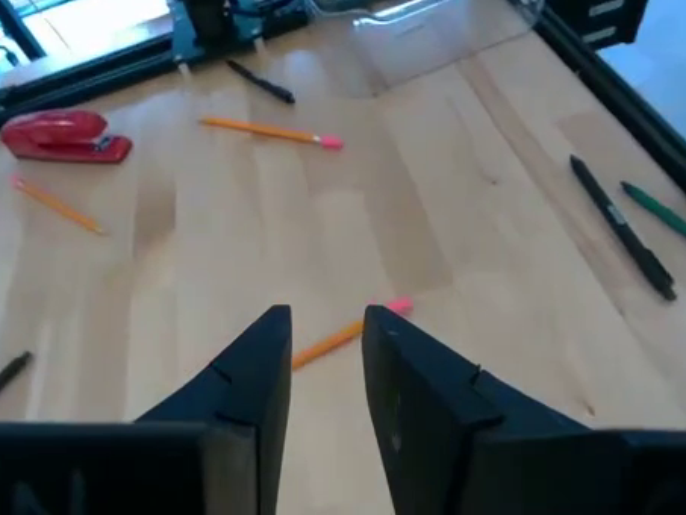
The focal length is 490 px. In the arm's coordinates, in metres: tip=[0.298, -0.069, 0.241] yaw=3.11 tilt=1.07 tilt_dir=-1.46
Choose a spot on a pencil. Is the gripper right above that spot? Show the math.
Pencil: pixel (326, 344)
Spot straight below the gripper: below the image
Error right in the image ≈ -0.039 m
Error up in the image ≈ 0.132 m
Image right, in the arm's axes = (cos(yaw), sin(yaw)) = (cos(3.11), sin(3.11)) = (-1.000, 0.032)
Image up, in the arm's axes = (-sin(yaw), cos(yaw)) = (-0.032, -1.000)
Move = error right × image right + error up × image up = -0.039 × (-1.000, 0.032) + 0.132 × (-0.032, -1.000) = (0.035, -0.133) m
New position = tip + move = (0.298, -0.069) + (0.035, -0.133) = (0.333, -0.202) m
Distance to move = √(0.035² + (-0.133)²) = 0.138 m
Lined up (within 0.02 m)? 0.138 ≥ 0.02, so no
